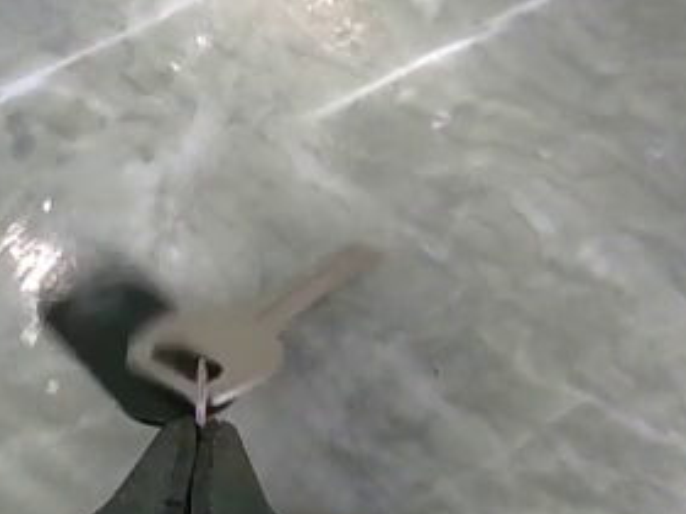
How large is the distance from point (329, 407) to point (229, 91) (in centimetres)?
6.4

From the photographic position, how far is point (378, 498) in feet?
0.634

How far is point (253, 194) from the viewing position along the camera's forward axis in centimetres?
18.4

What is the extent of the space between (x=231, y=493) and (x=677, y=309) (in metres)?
0.114

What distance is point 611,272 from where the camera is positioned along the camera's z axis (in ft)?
0.625

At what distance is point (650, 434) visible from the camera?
0.195 metres

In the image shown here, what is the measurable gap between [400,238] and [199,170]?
0.040 meters

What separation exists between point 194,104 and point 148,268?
32 mm

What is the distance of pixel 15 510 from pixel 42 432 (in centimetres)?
1.8

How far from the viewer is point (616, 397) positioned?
194 mm

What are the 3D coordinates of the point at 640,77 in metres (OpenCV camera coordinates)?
(0.054, -0.033, 0.186)

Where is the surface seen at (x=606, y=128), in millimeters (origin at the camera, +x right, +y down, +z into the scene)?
(48, -24, 187)

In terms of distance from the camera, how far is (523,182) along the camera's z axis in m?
0.187

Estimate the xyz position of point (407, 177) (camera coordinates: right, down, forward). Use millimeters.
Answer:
(12, -15, 186)

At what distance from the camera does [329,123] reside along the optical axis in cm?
18.4

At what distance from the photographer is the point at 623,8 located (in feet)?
0.606

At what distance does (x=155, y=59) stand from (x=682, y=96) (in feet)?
0.320

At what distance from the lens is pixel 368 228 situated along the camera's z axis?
186 millimetres
